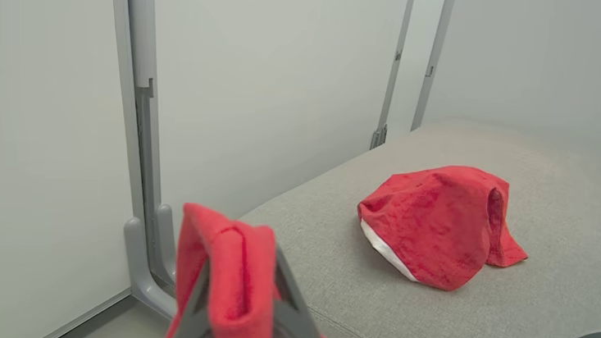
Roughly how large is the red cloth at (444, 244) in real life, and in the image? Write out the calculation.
True size ≈ 14.1 cm
Opposite edges: (425, 170), (456, 288)
Apparent size = √((456 − 425)² + (288 − 170)²) = 122 px
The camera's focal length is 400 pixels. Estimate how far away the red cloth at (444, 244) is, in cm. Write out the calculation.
Distance from the camera = focal length × true size / apparent size = 400 × 14.1 / 122 = 46.2 cm
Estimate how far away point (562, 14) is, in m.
1.045
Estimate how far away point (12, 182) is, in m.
0.585
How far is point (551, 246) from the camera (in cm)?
54.7
